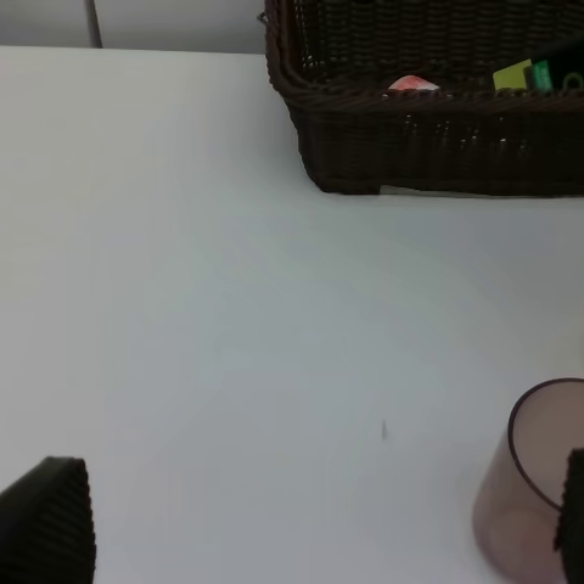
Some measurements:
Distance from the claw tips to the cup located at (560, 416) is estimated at 24.2 cm.
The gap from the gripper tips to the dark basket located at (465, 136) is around 40.8 cm.
